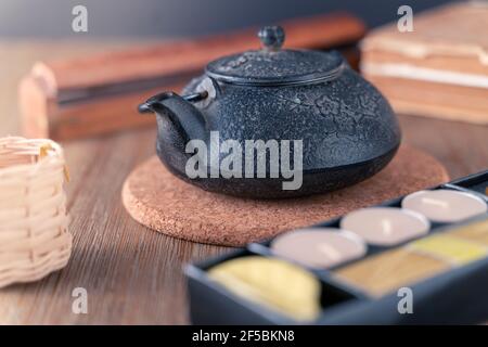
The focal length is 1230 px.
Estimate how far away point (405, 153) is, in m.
0.769
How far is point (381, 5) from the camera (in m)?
1.120
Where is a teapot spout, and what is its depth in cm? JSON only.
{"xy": [177, 115], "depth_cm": 65.1}
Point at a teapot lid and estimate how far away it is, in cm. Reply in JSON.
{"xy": [275, 64], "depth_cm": 66.2}
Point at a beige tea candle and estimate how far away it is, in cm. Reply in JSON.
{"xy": [319, 246], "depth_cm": 56.3}
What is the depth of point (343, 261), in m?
0.551
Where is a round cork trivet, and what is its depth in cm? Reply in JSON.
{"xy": [262, 215], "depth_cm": 66.0}
